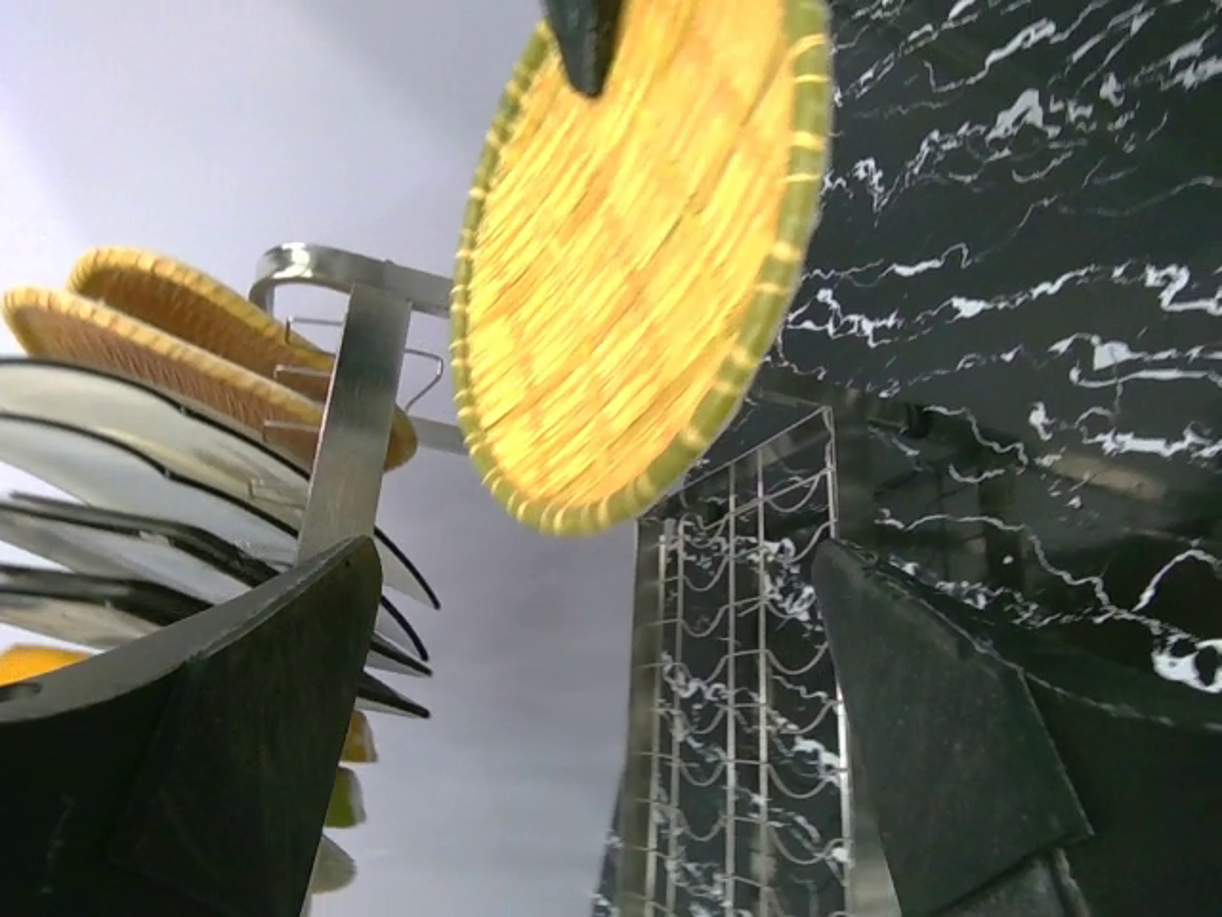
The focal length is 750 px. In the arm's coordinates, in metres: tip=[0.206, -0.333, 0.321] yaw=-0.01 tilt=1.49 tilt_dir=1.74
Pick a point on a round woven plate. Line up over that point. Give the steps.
Round woven plate: pixel (638, 228)
Going straight down, the gripper lands: right of the image
Offset right in the image ≈ -0.009 m
Offset up in the image ≈ 0.108 m
Image right, in the arm's axes = (cos(yaw), sin(yaw)) = (cos(-0.01), sin(-0.01)) = (1.000, -0.010)
Image up, in the arm's axes = (-sin(yaw), cos(yaw)) = (0.010, 1.000)
Move = offset right × image right + offset up × image up = -0.009 × (1.000, -0.010) + 0.108 × (0.010, 1.000) = (-0.008, 0.108) m
Goal = tip + move = (0.206, -0.333) + (-0.008, 0.108) = (0.198, -0.225) m
Length of the move = √((-0.008)² + 0.108²) = 0.108 m
Lined up already (within 0.02 m)? 0.108 ≥ 0.02, so no
